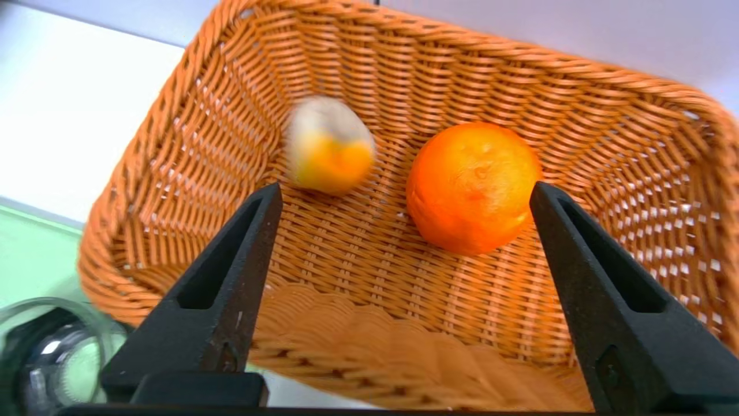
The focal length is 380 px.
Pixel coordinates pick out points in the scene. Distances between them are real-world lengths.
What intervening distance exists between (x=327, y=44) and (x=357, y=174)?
3.27 inches

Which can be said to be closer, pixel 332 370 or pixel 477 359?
pixel 332 370

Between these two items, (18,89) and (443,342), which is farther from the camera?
(18,89)

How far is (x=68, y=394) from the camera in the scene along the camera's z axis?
0.729ft

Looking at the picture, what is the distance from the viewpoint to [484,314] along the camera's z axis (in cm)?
23.1

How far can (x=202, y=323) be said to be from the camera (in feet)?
0.245

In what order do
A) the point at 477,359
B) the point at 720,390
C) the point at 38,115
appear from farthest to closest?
the point at 38,115, the point at 477,359, the point at 720,390

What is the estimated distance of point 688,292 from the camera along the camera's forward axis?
0.587ft

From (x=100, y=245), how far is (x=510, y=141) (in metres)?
0.200

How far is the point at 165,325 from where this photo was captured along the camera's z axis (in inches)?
2.93

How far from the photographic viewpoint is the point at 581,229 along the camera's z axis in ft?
0.344

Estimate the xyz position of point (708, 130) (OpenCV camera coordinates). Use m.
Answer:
(0.176, -0.042, 0.194)

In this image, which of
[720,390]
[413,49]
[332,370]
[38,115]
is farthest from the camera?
[38,115]

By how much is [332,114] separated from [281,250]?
93 mm

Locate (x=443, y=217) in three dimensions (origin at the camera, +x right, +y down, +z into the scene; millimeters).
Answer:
(36, 4, 190)

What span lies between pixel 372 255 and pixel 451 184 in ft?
0.269

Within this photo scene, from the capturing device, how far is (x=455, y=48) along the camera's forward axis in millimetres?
214

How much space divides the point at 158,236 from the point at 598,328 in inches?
7.62

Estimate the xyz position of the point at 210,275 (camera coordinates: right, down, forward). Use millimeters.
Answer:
(-40, 16, 92)

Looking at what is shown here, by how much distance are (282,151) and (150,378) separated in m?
0.220

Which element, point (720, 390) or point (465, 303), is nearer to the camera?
point (720, 390)

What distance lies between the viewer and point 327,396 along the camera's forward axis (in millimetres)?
226

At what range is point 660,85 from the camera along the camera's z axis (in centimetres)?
20.0
